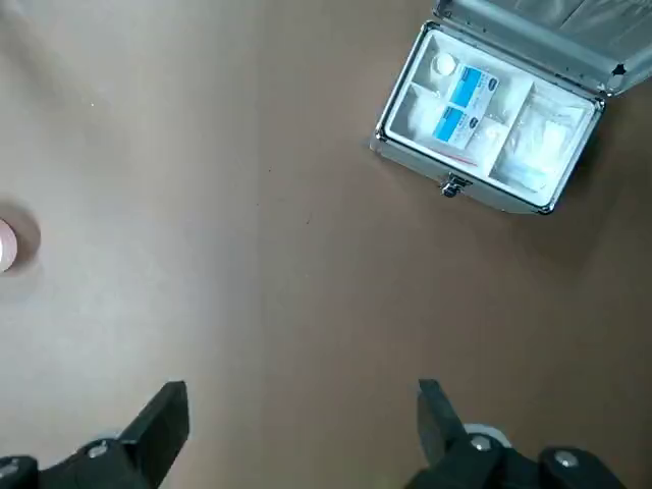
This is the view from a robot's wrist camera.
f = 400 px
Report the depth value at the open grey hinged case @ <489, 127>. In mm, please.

roughly 504 mm

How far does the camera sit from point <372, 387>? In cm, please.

roughly 65.1 cm

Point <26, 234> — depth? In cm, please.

roughly 64.3 cm

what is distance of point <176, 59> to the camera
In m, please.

roughly 0.608 m

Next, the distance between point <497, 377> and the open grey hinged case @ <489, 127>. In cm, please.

roughly 39.9 cm

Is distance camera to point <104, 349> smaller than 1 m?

yep

